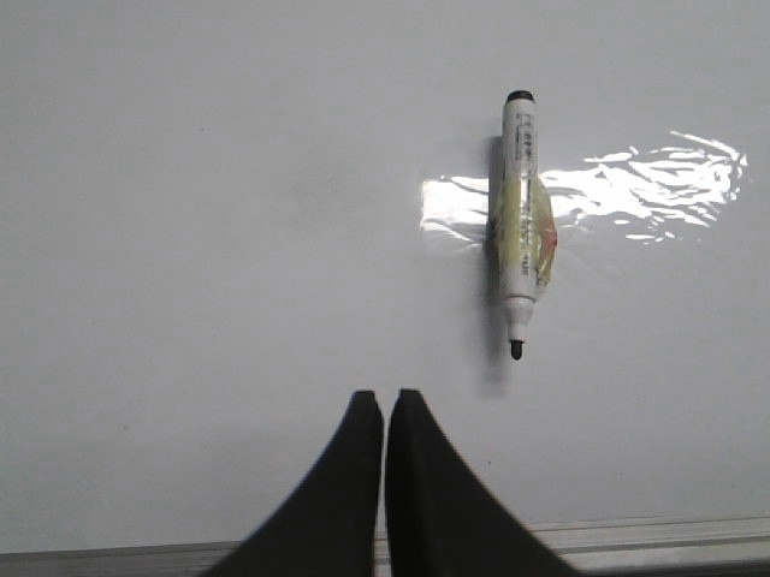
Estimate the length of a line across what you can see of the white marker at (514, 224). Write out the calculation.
True span ≈ 2.7 cm
Endpoints: (494, 227), (552, 220)
Span in pixels = √((552 - 494)² + (227 - 220)²) = 58 px
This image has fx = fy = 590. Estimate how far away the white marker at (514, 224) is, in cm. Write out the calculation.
Depth = focal length × true span / span in pixels = 590 × 2.7 / 58 = 27.5 cm
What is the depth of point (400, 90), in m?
0.315
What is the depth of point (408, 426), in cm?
9.6
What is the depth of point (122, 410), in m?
0.259
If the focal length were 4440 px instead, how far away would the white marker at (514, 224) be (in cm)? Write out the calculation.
Depth = focal length × true span / span in pixels = 4440 × 2.7 / 58 = 206.7 cm
